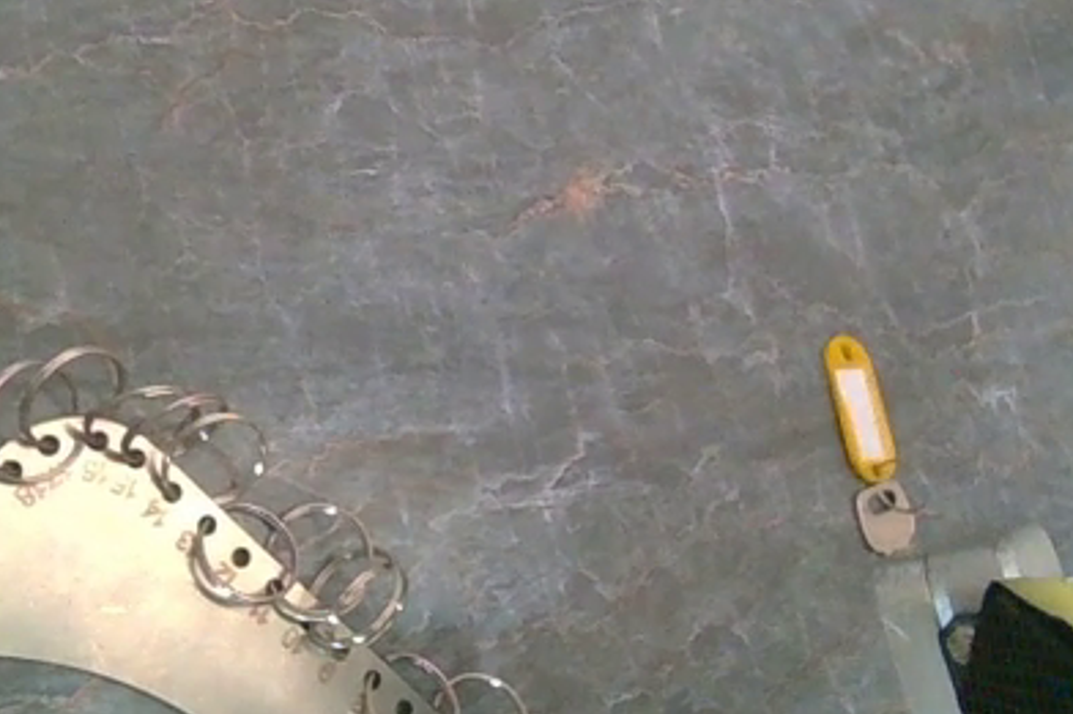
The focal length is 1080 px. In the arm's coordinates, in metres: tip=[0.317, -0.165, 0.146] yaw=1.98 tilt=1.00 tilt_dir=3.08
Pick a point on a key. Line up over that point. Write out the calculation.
Key: at (885, 521)
Spot straight below the gripper: (22, 666)
Gap right in the image ≈ 0.260 m
Gap up in the image ≈ 0.045 m
Image right, in the arm's axes = (cos(yaw), sin(yaw)) = (cos(1.98), sin(1.98)) = (-0.398, 0.917)
Image up, in the arm's axes = (-sin(yaw), cos(yaw)) = (-0.917, -0.398)
Move = gap right * image right + gap up * image up = 0.260 * (-0.398, 0.917) + 0.045 * (-0.917, -0.398) = (-0.145, 0.221) m
New position = tip + move = (0.317, -0.165) + (-0.145, 0.221) = (0.172, 0.056) m
Distance to move = sqrt((-0.145)^2 + 0.221^2) = 0.264 m
Lined up before moving (within 0.02 m)? 0.264 >= 0.02, so no
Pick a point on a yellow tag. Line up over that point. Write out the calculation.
Yellow tag: at (855, 406)
Spot straight below the gripper: (22, 666)
Gap right in the image ≈ 0.251 m
Gap up in the image ≈ 0.081 m
Image right, in the arm's axes = (cos(yaw), sin(yaw)) = (cos(1.98), sin(1.98)) = (-0.398, 0.917)
Image up, in the arm's axes = (-sin(yaw), cos(yaw)) = (-0.917, -0.398)
Move = gap right * image right + gap up * image up = 0.251 * (-0.398, 0.917) + 0.081 * (-0.917, -0.398) = (-0.174, 0.198) m
New position = tip + move = (0.317, -0.165) + (-0.174, 0.198) = (0.143, 0.033) m
Distance to move = sqrt((-0.174)^2 + 0.198^2) = 0.264 m
Lined up before moving (within 0.02 m)? 0.264 >= 0.02, so no
